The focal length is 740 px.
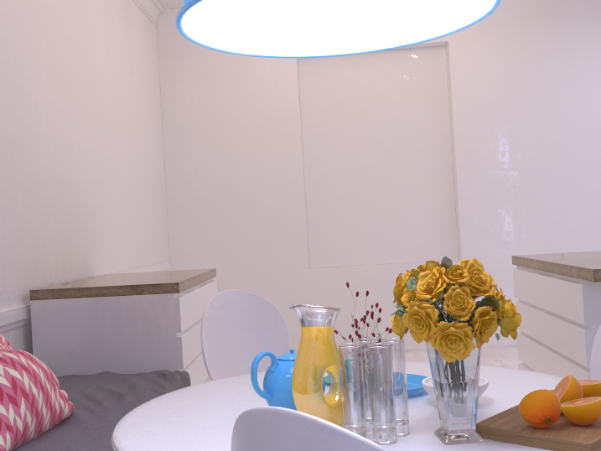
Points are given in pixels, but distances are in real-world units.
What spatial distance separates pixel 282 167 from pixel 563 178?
2.25 metres

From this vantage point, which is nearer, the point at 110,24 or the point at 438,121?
the point at 110,24

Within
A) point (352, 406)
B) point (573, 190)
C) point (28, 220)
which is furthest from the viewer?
point (573, 190)

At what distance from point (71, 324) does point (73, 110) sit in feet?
4.46

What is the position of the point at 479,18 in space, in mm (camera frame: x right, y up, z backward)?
(328, 382, -1381)

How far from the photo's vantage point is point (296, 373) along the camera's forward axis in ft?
4.80

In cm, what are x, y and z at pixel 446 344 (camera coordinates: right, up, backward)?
(26, -21, -135)

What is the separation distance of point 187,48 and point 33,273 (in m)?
3.32

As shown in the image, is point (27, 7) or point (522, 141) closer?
point (27, 7)

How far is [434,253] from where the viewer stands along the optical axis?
20.4ft

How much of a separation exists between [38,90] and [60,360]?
129 cm

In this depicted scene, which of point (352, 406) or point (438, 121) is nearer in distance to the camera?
point (352, 406)

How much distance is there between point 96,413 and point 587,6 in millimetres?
5246

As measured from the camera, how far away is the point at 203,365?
359 cm

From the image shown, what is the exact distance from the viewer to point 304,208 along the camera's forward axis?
6.11m

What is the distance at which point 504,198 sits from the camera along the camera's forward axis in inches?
238

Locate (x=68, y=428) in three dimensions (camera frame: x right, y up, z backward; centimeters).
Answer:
(-70, -61, -222)

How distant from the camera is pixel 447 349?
4.43 ft

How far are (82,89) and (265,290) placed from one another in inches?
101

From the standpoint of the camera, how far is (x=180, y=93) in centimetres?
615

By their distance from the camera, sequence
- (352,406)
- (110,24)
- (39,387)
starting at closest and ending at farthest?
1. (352,406)
2. (39,387)
3. (110,24)

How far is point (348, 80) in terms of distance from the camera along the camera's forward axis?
6.23m

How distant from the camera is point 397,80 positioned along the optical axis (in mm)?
6219
